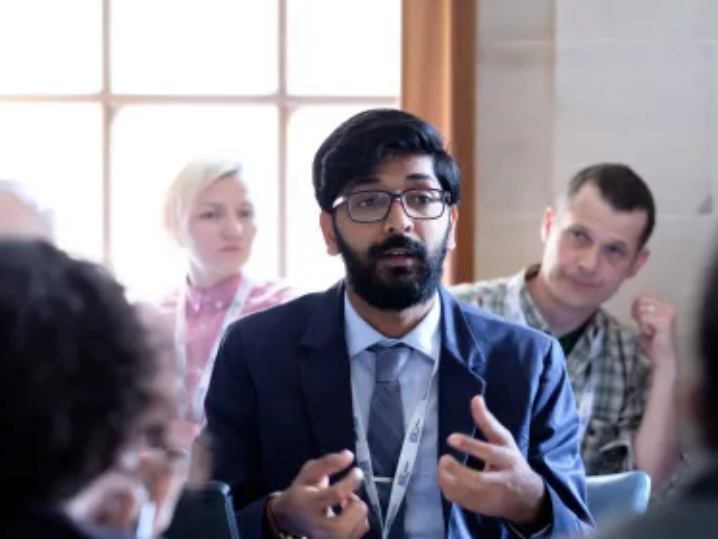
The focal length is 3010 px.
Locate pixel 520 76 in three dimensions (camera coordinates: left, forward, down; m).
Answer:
(-0.42, 7.86, -0.51)

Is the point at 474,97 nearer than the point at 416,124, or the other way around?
the point at 416,124

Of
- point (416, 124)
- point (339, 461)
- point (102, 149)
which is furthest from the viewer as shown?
point (102, 149)

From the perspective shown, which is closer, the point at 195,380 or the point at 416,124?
the point at 416,124

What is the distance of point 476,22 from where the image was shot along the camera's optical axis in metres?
7.85

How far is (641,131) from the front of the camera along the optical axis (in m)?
7.72

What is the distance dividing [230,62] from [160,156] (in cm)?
34

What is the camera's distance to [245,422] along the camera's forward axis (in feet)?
17.4

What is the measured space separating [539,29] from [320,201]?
2439mm

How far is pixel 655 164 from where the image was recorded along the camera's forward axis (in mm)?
7719

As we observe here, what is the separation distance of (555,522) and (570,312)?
2461 mm

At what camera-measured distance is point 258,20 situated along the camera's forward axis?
27.8ft

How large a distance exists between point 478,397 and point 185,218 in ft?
9.78

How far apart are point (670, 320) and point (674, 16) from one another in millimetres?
790

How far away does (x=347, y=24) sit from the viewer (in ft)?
27.4

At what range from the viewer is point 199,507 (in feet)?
13.9

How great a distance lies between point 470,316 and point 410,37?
2.72m

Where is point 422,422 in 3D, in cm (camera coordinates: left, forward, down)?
(-11, 514, 26)

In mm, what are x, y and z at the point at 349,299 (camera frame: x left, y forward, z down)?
(17, 5430, 54)

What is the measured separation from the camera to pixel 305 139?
8445 mm

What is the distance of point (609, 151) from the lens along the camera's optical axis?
25.4 feet

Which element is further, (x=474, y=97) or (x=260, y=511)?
(x=474, y=97)

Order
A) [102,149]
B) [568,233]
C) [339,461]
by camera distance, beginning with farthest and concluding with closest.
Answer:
[102,149] → [568,233] → [339,461]
